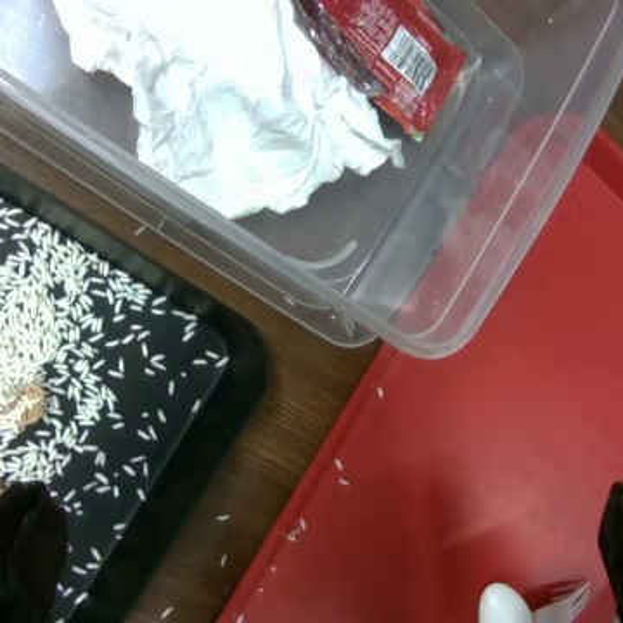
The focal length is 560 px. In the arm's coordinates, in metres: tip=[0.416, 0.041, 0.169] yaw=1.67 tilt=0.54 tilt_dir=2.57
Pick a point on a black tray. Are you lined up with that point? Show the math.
Black tray: at (211, 404)
Where the gripper would land: (197, 369)
Gap right in the image ~ 0.006 m
Gap up in the image ~ -0.017 m
Image right, in the arm's axes = (cos(yaw), sin(yaw)) = (cos(1.67), sin(1.67)) = (-0.099, 0.995)
Image up, in the arm's axes = (-sin(yaw), cos(yaw)) = (-0.995, -0.099)
Move = gap right * image right + gap up * image up = 0.006 * (-0.099, 0.995) + (-0.017) * (-0.995, -0.099) = (0.016, 0.008) m
Goal = tip + move = (0.416, 0.041) + (0.016, 0.008) = (0.432, 0.049) m
Length of the move = sqrt(0.016**2 + 0.008**2) = 0.018 m
Lined up (within 0.02 m)? 0.018 < 0.02, so yes
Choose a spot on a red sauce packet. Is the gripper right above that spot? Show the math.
Red sauce packet: at (391, 28)
Where the gripper would land: (197, 369)
Gap right in the image ~ 0.085 m
Gap up in the image ~ 0.161 m
Image right, in the arm's axes = (cos(yaw), sin(yaw)) = (cos(1.67), sin(1.67)) = (-0.099, 0.995)
Image up, in the arm's axes = (-sin(yaw), cos(yaw)) = (-0.995, -0.099)
Move = gap right * image right + gap up * image up = 0.085 * (-0.099, 0.995) + 0.161 * (-0.995, -0.099) = (-0.169, 0.069) m
Goal = tip + move = (0.416, 0.041) + (-0.169, 0.069) = (0.247, 0.110) m
Length of the move = sqrt((-0.169)**2 + 0.069**2) = 0.183 m
Lined up (within 0.02 m)? 0.183 >= 0.02, so no
